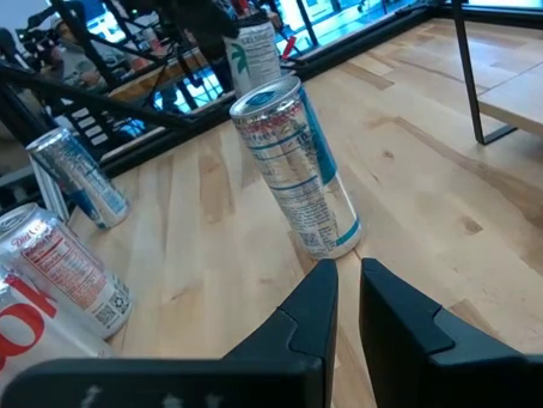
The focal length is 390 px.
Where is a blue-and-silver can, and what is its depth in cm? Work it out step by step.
Position in the image: (56, 150)
Endpoints: (64, 192), (97, 162)
Span in pixels = √((97 − 64)² + (192 − 162)²) = 45 px
True span ≈ 5.5 cm
Depth = focal length × true span / span in pixels = 390 × 5.5 / 45 = 47.7 cm
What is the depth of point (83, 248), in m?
0.30
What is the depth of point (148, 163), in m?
0.68
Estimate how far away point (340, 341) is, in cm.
23.0
